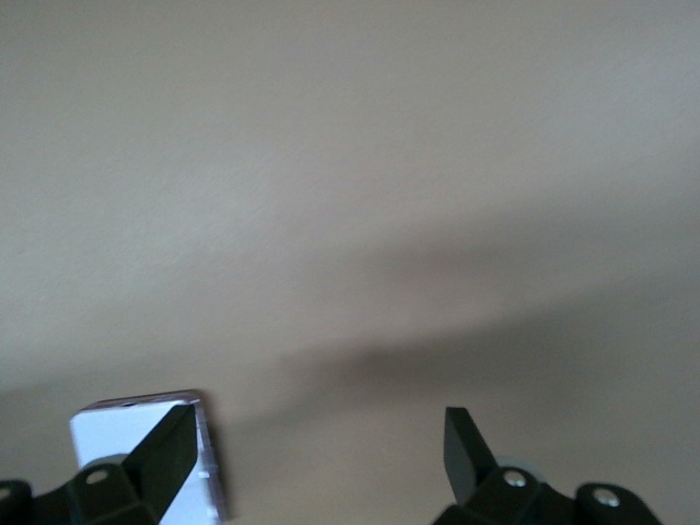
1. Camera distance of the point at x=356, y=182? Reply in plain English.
Roughly 237 millimetres.
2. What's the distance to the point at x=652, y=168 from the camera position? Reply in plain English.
228 millimetres or so.
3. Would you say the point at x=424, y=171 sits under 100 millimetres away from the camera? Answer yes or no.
No.
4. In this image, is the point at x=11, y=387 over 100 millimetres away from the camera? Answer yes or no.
Yes.
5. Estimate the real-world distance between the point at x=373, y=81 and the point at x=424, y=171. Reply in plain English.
About 57 millimetres apart.
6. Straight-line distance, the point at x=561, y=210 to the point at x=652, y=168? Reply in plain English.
approx 53 millimetres
